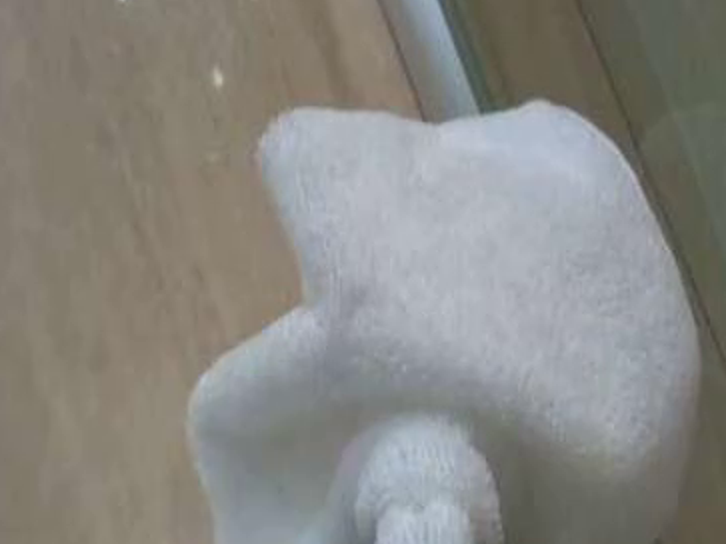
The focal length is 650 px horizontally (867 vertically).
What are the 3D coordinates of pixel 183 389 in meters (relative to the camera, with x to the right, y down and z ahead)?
(-0.076, 0.038, 0.282)

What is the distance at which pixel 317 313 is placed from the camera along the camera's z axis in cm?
19.5

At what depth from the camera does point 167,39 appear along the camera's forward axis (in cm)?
34.6

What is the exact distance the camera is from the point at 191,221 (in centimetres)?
31.7

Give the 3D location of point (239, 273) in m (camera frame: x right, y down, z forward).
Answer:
(-0.060, 0.001, 0.325)

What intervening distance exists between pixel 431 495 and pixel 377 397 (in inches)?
1.06

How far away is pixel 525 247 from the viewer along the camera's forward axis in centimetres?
21.6

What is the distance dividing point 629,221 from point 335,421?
117 millimetres

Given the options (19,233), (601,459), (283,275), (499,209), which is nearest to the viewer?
(601,459)

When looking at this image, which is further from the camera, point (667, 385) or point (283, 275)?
point (283, 275)

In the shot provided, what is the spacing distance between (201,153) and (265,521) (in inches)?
6.65

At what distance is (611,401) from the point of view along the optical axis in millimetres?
198

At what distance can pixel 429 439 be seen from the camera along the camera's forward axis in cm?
18.3

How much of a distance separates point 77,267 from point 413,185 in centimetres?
14.0

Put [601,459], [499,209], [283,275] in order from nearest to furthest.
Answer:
[601,459]
[499,209]
[283,275]

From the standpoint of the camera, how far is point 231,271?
32.2cm

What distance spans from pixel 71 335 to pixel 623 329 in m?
0.204

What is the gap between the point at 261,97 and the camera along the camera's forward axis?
38.1 cm

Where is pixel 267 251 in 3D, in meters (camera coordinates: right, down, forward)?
(-0.049, -0.008, 0.342)

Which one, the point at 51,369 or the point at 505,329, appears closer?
the point at 505,329

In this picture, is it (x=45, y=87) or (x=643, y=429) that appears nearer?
(x=643, y=429)

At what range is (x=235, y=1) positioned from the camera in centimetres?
39.2

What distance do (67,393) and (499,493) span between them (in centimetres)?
16.2
